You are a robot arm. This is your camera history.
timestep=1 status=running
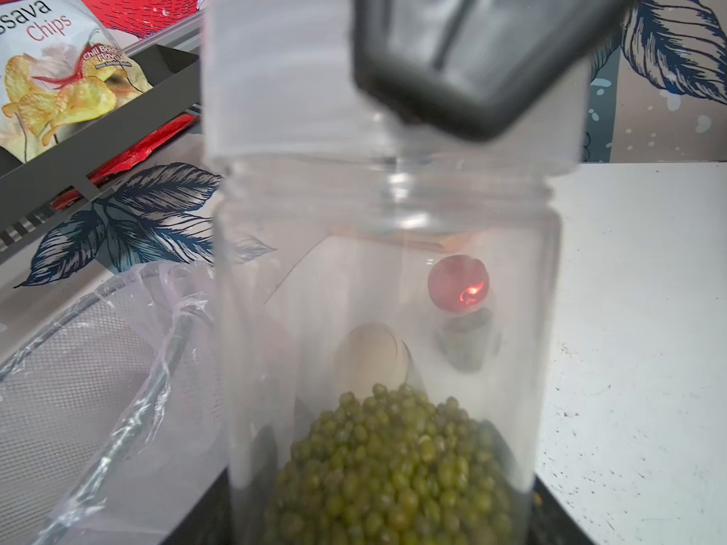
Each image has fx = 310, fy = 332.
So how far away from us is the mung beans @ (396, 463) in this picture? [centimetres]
5.5 cm.
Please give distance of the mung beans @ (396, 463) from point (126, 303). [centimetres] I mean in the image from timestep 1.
33.4 cm.
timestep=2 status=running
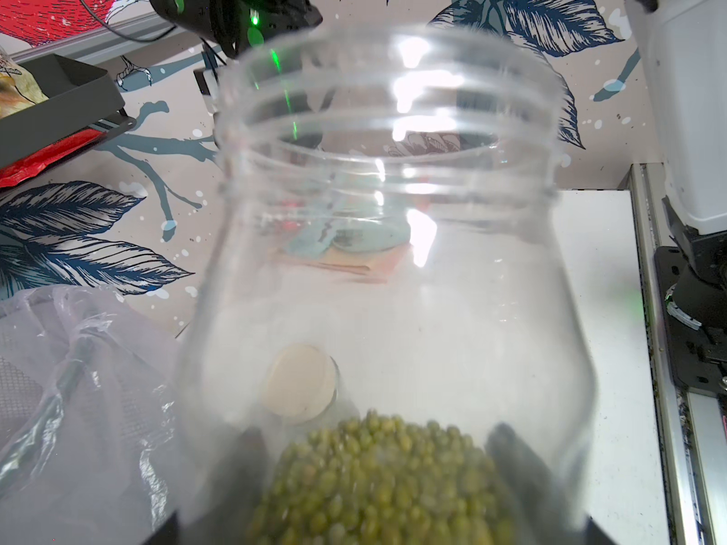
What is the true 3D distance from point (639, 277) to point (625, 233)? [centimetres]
8.6 cm.
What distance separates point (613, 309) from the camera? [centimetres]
38.8 cm.
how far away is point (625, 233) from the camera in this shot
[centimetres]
46.0 cm.
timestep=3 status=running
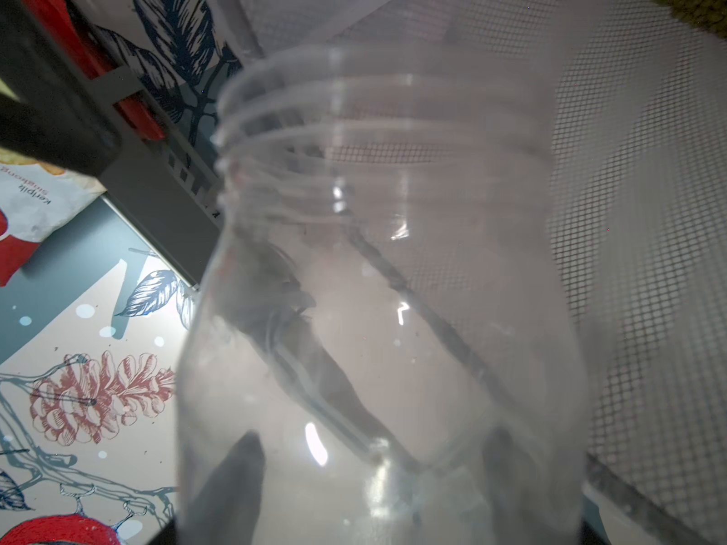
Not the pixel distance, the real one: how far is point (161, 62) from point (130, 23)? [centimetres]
4.0 cm.
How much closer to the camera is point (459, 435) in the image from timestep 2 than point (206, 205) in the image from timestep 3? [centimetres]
3.4 cm.
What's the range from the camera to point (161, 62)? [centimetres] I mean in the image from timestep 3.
33.0 cm.
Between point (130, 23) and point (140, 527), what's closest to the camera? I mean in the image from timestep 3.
Point (130, 23).
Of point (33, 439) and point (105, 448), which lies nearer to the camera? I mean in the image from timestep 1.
Point (105, 448).
